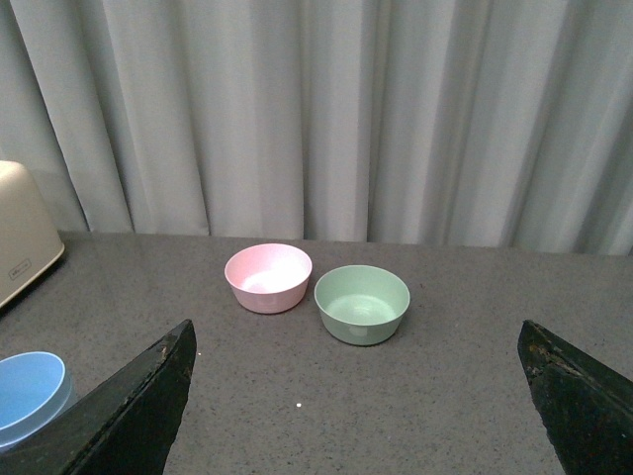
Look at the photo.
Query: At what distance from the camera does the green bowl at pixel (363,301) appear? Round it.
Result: Close to 54 cm.
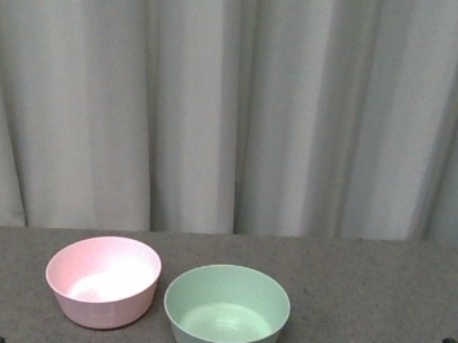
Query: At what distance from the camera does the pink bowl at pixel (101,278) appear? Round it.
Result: Close to 60 cm.
